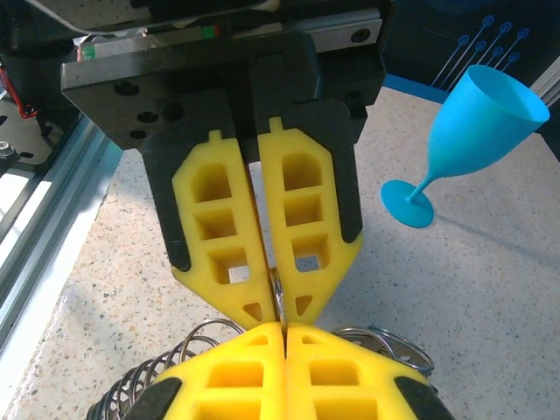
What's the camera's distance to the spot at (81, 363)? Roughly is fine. Looks like 23 centimeters.
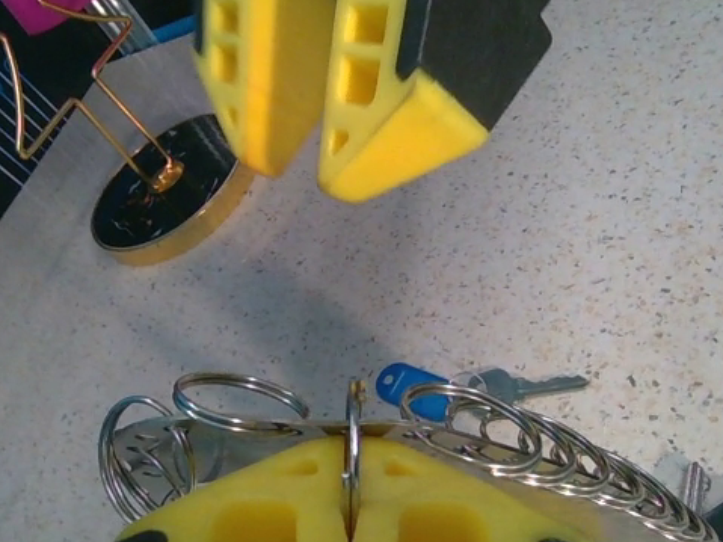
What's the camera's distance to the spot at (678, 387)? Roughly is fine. Looks like 25 centimeters.
